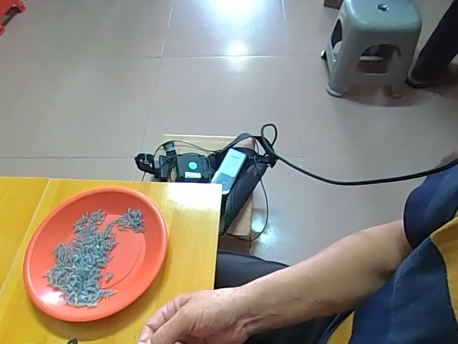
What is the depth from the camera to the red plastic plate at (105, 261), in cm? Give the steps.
Edge pixels: (25, 254), (165, 254)
Real span across the view ≈ 20.4 cm
Span in the image = 165 − 25 = 140 px
Focal length ≈ 340 px
Depth = focal length × real span ÷ span in the image = 340 × 20.4 ÷ 140 = 49.5 cm
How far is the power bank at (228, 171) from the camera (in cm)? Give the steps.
Edge pixels: (243, 153), (222, 194)
Real span across the view ≈ 11.9 cm
Span in the image = √((243 − 222)² + (194 − 153)²) = 46 px
Depth = focal length × real span ÷ span in the image = 340 × 11.9 ÷ 46 = 88.0 cm
